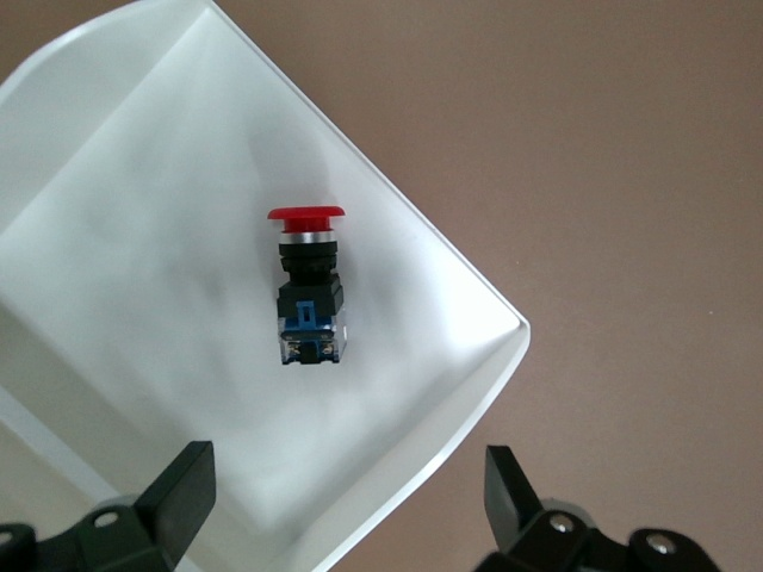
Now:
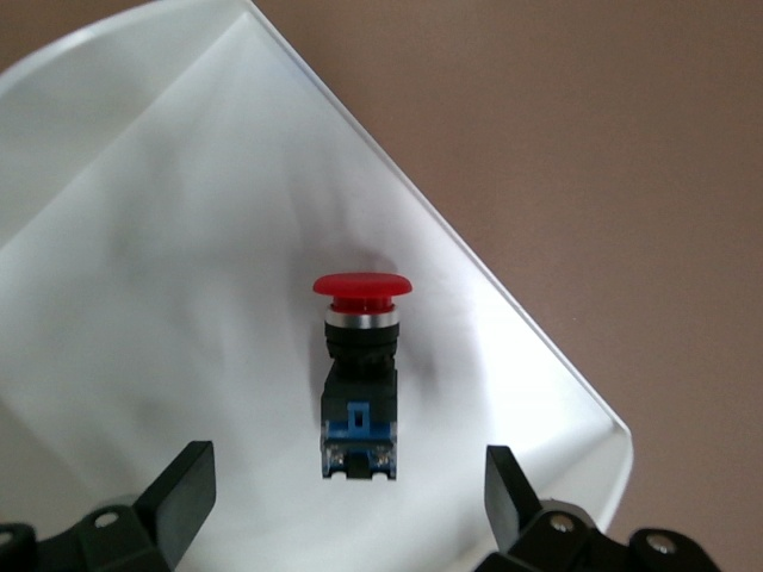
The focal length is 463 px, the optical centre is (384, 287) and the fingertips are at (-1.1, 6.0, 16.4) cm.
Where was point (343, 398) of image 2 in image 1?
[293, 299]
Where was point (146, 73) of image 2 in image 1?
[128, 63]
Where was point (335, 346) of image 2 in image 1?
[286, 260]
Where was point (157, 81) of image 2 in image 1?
[139, 69]
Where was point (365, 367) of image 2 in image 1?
[309, 274]
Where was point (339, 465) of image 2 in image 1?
[295, 355]
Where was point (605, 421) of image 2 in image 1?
[513, 320]
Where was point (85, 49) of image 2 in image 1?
[76, 46]
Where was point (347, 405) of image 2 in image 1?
[296, 304]
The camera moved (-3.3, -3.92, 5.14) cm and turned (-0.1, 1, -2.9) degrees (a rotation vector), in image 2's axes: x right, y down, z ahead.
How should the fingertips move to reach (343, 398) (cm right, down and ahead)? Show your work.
Same point in image 1: (293, 299)
Lens distortion: small
With the camera's turn undone = (293, 299) rotated by (0.1, -1, 2.9) degrees = (284, 293)
Shift in y = 293 - 398 = -105 px
Pixels from centre = 293 - 287 = 6 px
Depth = (focal length * move down - pixels from centre * move ahead) / shift = (463 * (-3.92) - 6 * 5.14) / (-105) = (-1814.96 - 30.84) / (-105) = -1845.8 / (-105) = 17.6 cm
Right of the camera = (x - centre x) * depth / focal length = (343 - 384) * 17.6 / 463 = -1.6 cm
Down from the camera = (y - centre y) * depth / focal length = (398 - 287) * 17.6 / 463 = 4.2 cm
Offset = (right, down, depth) - fingertips = (-1.6, 4.2, 17.6) - (-1.1, 6.0, 16.4) = (-0.5, -1.8, 1.2) cm
Would the fingertips close on that exact spot? maybe
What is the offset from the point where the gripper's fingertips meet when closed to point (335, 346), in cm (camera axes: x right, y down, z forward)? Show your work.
Same point in image 1: (286, 260)
Lens distortion: small
With the camera's turn undone = (286, 260) rotated by (0.1, -1, 2.9) degrees = (279, 254)
Shift in y = 254 - 346 = -92 px
Pixels from centre = 254 - 287 = -33 px
Depth = (focal length * move down - pixels from centre * move ahead) / shift = (463 * (-3.92) - (-33) * 5.14) / (-92) = (-1814.96 - (-169.62)) / (-92) = -1645.34 / (-92) = 17.9 cm
Right of the camera = (x - centre x) * depth / focal length = (335 - 384) * 17.9 / 463 = -1.9 cm
Down from the camera = (y - centre y) * depth / focal length = (346 - 287) * 17.9 / 463 = 2.3 cm
Offset = (right, down, depth) - fingertips = (-1.9, 2.3, 17.9) - (-1.1, 6.0, 16.4) = (-0.8, -3.7, 1.5) cm
Would the fingertips close on that exact spot? no
